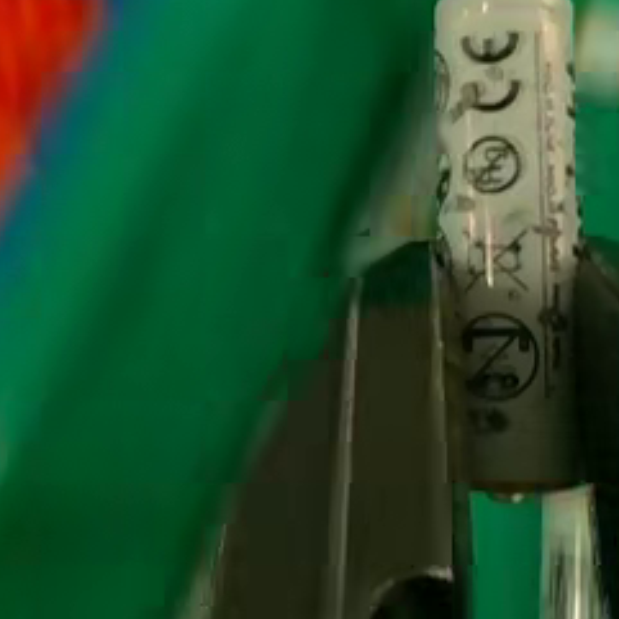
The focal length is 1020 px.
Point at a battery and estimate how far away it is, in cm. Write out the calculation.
Pixel: (504, 73)
Endpoints: (437, 238), (579, 238)
Size in the image = 579 - 437 = 142 px
Real size ≈ 1.3 cm
Depth = focal length · real size / size in the image = 1020 · 1.3 / 142 = 9.3 cm
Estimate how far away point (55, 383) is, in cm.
11.0
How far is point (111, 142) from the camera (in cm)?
11.5
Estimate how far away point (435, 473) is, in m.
0.062
